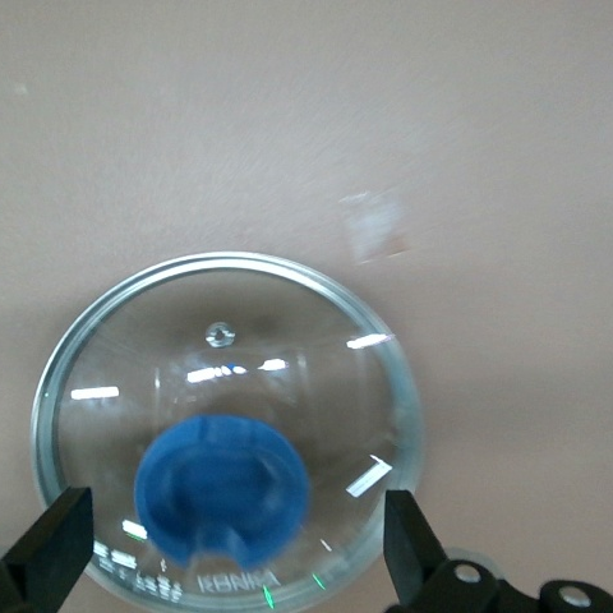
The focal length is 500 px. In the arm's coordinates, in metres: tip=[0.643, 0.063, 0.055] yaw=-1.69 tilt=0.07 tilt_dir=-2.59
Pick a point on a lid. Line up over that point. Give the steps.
Lid: at (230, 401)
Spot straight below the gripper: (242, 466)
Gap right in the picture: about -0.006 m
Gap up in the picture: about 0.012 m
Picture right, in the arm's axes = (cos(yaw), sin(yaw)) = (cos(-1.69), sin(-1.69)) = (-0.119, -0.993)
Picture up, in the arm's axes = (-sin(yaw), cos(yaw)) = (0.993, -0.119)
Move = gap right * picture right + gap up * picture up = -0.006 * (-0.119, -0.993) + 0.012 * (0.993, -0.119) = (0.013, 0.005) m
Goal = tip + move = (0.643, 0.063) + (0.013, 0.005) = (0.656, 0.068) m
Length of the move = sqrt(0.013^2 + 0.005^2) = 0.014 m
Lined up before the move (within 0.02 m)? 0.014 < 0.02, so yes
